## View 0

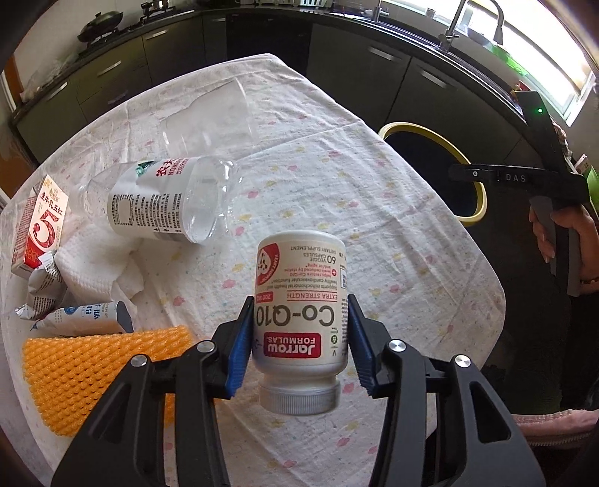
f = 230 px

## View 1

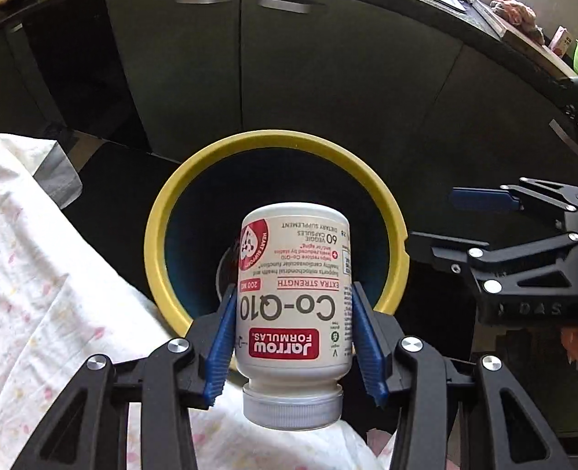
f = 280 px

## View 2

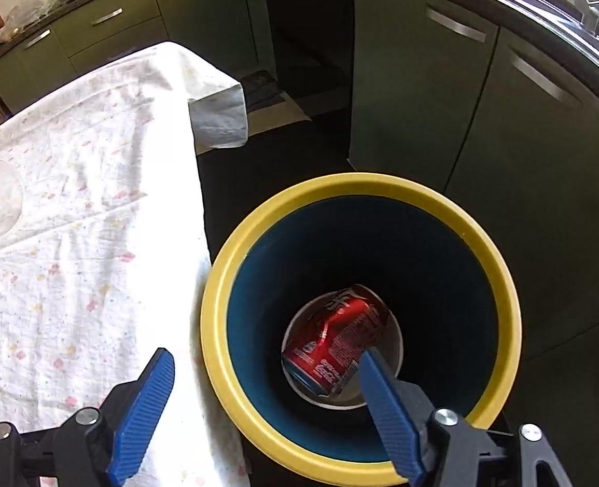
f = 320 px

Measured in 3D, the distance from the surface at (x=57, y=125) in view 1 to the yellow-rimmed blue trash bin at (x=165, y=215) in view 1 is 1469 mm.
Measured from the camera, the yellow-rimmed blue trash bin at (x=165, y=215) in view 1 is 233 mm away.
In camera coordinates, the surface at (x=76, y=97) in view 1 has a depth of 775 mm.
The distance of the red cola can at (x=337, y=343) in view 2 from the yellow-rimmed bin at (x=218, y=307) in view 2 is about 131 mm.
